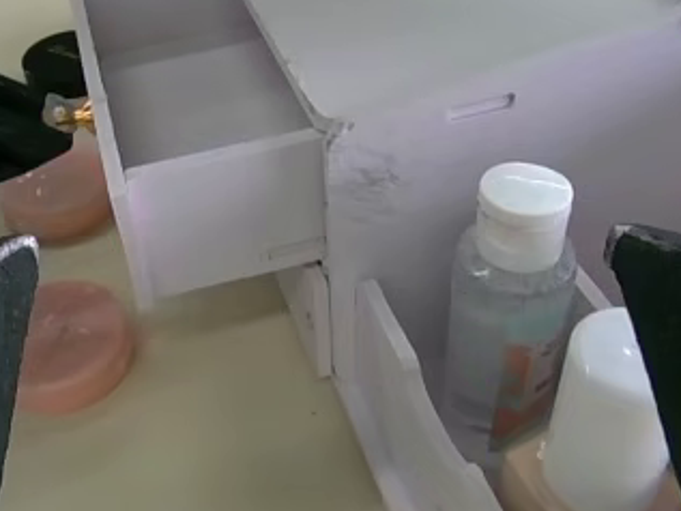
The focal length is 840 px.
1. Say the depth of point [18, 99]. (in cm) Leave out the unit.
27.4
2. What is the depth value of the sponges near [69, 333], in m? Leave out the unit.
0.309
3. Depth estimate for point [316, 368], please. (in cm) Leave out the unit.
28.8
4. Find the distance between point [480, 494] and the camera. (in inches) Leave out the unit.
7.9
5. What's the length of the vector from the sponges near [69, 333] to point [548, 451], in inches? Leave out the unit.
7.3
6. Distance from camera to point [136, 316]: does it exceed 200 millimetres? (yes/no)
Yes
